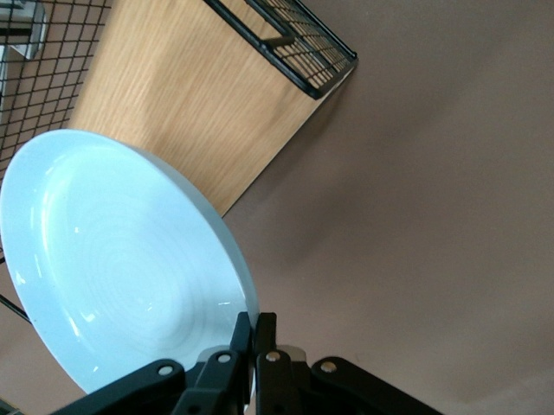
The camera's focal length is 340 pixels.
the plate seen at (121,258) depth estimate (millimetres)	187
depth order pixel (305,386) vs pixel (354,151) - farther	pixel (354,151)
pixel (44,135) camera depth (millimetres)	152
